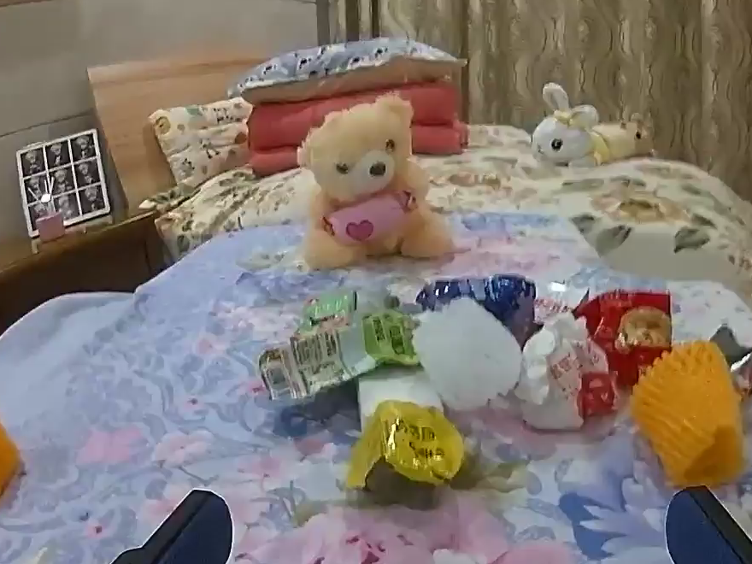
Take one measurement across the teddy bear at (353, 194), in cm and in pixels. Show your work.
Physical size: about 14.2 cm
Edges: (310, 207), (423, 173)
Size in the image = sqrt((423 - 310)^2 + (207 - 173)^2) = 118 px
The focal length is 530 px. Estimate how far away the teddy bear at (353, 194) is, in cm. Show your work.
Depth = focal length * physical size / size in the image = 530 * 14.2 / 118 = 63.8 cm
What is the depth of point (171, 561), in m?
0.079
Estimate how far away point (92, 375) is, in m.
0.407
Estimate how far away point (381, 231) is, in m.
0.597
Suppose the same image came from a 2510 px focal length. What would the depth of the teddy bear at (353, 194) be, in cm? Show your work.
Depth = focal length * physical size / size in the image = 2510 * 14.2 / 118 = 302.1 cm
